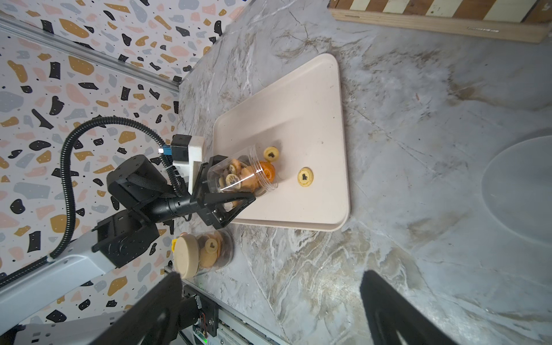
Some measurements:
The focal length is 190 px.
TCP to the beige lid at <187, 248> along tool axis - 22 centimeters
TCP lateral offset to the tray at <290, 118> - right: 3 centimeters
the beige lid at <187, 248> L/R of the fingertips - left
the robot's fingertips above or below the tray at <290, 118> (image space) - below
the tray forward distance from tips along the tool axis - 31 centimeters
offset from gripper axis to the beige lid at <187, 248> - left: 17 centimeters, down: 22 centimeters
